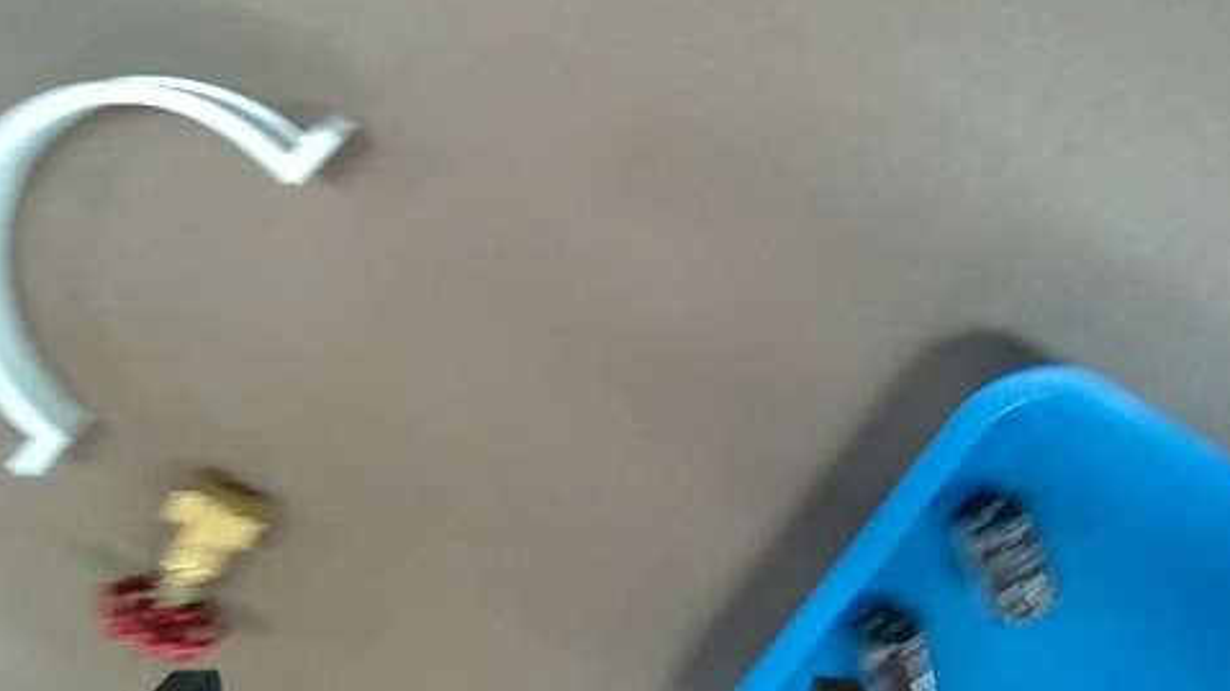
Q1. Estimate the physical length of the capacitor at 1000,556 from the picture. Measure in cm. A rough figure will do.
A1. ~5 cm

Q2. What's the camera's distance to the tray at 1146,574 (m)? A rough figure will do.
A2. ~0.42 m

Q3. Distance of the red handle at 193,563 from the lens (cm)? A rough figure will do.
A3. ~41 cm

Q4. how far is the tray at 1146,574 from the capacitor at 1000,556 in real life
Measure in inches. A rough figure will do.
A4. ~3 in

